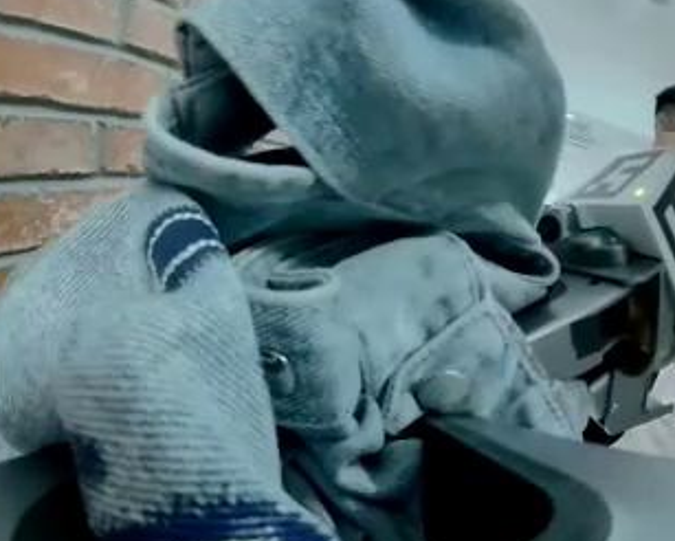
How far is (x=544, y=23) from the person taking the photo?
241.4 cm

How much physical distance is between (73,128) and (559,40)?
380.5cm

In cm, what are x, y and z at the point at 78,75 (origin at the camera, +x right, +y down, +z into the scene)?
(-20.6, -15.6, 19.7)

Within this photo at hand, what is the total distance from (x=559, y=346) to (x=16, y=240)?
35.6 centimetres

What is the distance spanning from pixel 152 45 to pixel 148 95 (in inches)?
1.92

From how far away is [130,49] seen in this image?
229 millimetres

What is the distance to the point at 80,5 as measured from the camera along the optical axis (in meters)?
0.171

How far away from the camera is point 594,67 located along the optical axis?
2401 mm

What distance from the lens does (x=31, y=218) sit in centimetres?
20.4

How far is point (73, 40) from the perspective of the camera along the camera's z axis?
0.181 meters

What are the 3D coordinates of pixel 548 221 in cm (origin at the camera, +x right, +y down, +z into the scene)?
(12.9, -3.0, 18.4)

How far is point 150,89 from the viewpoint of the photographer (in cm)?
26.5

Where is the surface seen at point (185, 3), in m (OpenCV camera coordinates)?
(-0.148, -0.267, 0.255)

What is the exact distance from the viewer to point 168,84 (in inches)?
11.08

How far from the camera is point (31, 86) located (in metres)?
0.167
